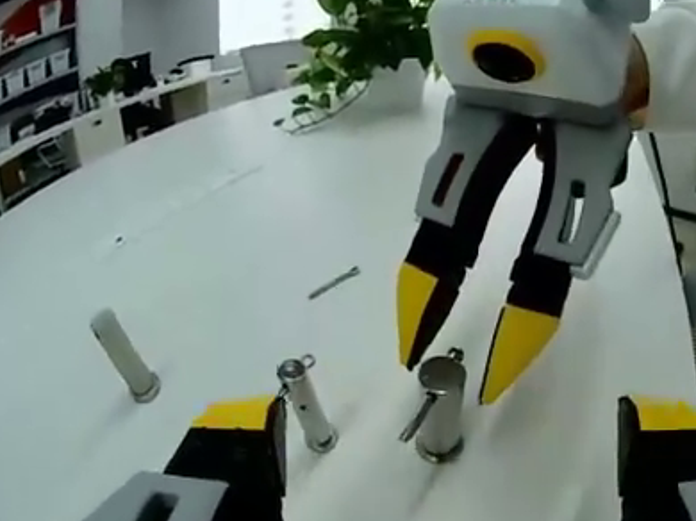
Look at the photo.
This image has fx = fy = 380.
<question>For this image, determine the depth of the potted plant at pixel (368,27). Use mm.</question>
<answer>About 711 mm</answer>
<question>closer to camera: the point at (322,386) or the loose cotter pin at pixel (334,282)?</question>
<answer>The point at (322,386)</answer>
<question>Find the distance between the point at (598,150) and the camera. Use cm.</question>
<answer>About 12.1 cm</answer>
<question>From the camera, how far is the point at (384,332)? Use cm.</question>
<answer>About 25.9 cm</answer>
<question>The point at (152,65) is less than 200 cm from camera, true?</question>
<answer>No</answer>
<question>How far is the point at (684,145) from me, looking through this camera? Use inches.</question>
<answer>About 59.6 in</answer>
